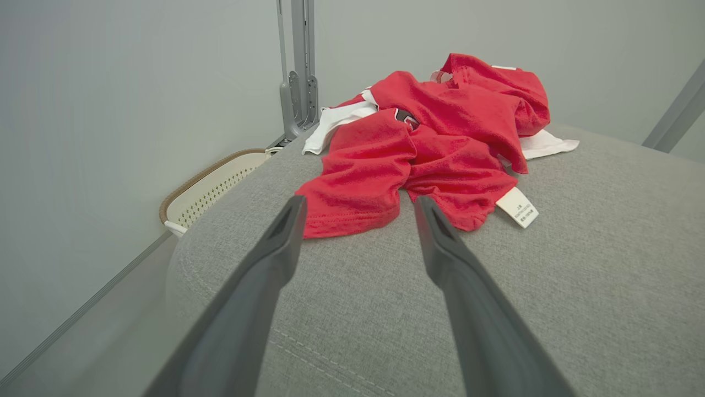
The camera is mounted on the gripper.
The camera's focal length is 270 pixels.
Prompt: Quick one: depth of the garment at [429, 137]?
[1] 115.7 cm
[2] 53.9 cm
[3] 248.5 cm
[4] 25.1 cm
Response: [4]

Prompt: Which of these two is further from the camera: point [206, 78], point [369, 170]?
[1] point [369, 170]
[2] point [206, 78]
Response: [2]

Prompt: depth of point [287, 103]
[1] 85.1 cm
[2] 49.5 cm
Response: [1]

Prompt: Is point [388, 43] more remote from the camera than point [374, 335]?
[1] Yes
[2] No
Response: [1]

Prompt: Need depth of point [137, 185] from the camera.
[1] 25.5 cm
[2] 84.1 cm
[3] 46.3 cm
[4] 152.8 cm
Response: [3]

